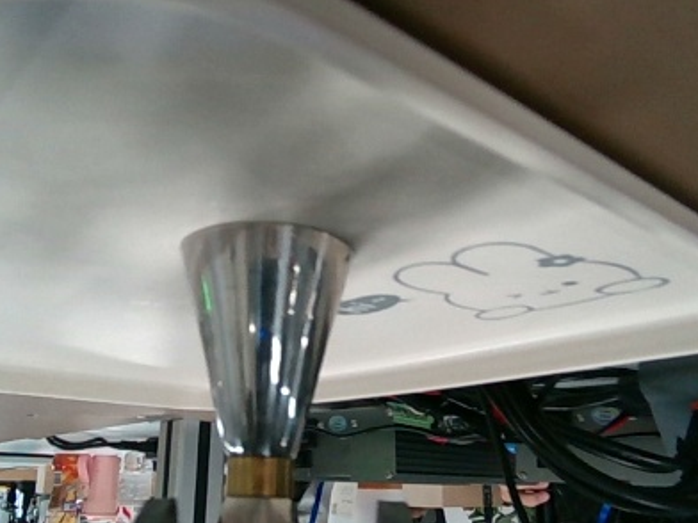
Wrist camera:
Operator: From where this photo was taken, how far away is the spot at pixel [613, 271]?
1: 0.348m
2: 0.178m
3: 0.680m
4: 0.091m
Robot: 2
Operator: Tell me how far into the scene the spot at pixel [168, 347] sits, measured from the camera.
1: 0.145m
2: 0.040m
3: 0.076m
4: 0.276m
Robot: 4
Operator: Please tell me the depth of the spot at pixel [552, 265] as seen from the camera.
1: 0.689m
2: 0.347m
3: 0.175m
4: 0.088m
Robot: 3
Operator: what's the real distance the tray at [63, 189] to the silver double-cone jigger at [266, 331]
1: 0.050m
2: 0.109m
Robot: 1
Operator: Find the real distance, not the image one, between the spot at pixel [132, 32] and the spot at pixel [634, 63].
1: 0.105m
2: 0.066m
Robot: 2
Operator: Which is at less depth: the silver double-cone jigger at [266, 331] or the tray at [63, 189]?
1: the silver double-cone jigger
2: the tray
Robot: 2
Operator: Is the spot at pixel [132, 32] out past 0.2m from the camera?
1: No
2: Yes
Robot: 1
